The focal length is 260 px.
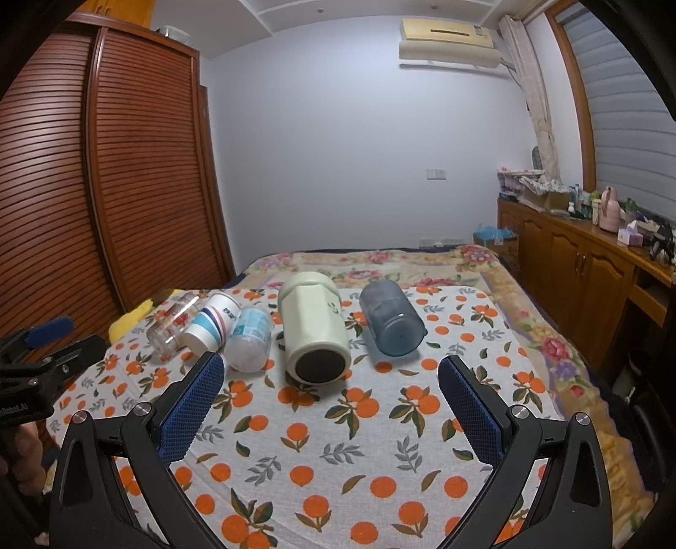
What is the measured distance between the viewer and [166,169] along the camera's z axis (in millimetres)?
940

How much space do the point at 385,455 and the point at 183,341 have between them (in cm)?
30.3

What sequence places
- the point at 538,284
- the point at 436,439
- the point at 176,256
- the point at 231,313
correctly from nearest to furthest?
1. the point at 436,439
2. the point at 231,313
3. the point at 176,256
4. the point at 538,284

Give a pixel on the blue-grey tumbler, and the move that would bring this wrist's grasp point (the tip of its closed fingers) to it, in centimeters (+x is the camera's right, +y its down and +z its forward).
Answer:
(391,319), offset (6.9, 1.0, 16.8)

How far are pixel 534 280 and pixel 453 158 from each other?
1183 mm

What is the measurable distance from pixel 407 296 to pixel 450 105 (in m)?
2.110

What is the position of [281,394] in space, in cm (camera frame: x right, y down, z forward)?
(-5.7, 13.1, 27.2)

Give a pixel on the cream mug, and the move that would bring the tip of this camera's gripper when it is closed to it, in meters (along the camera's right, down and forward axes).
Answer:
[315, 330], offset (-0.018, 0.015, 0.137)

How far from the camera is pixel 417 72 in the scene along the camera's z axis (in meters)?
1.581

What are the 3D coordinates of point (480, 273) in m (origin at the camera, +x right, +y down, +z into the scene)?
(0.699, -0.032, 1.083)

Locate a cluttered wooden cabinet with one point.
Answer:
(592, 262)

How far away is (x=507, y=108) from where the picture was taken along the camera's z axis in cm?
153.6

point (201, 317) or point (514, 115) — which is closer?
point (201, 317)

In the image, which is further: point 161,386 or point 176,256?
point 176,256

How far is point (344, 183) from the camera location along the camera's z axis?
2.106m

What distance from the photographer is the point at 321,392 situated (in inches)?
10.70

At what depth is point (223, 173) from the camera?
2.198 metres

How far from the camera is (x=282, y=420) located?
23.6 centimetres

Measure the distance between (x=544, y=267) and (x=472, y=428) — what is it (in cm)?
180.0

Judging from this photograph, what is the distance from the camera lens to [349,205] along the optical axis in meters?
2.178

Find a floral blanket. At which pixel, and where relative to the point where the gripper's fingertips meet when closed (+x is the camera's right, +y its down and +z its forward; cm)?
[423,262], offset (47.7, -12.7, 117.0)
